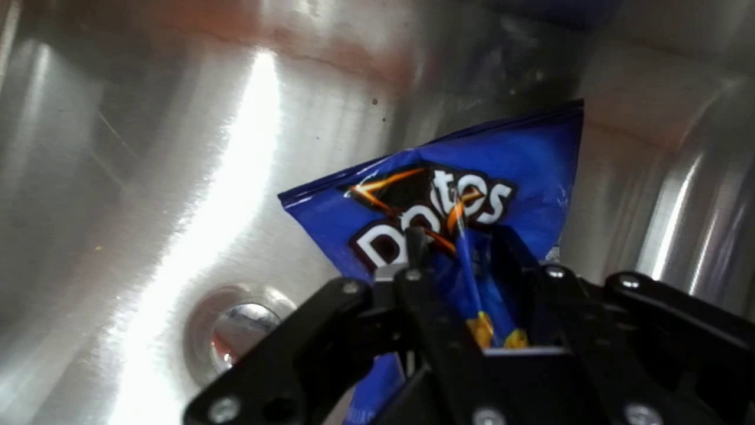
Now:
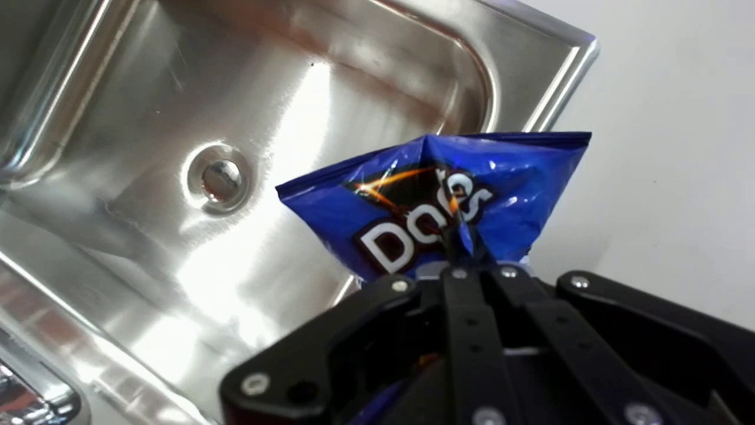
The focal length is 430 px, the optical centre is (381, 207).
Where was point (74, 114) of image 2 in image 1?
out of view
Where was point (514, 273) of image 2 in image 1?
on the gripper
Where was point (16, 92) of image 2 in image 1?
out of view
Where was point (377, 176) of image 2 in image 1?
moved
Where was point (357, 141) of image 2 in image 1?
hidden
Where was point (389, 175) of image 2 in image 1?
moved
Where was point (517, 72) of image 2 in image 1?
out of view
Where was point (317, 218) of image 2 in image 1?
moved
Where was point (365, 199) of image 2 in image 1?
moved
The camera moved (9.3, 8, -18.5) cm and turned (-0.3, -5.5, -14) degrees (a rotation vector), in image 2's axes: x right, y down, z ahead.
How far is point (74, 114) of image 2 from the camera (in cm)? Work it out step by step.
Match in image 1: out of view, so can't triangulate
Depth by eye ~ 43.7 cm
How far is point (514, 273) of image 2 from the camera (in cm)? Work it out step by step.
Match in image 1: it moves with the camera, so can't triangulate
Depth by eye ~ 12.7 cm
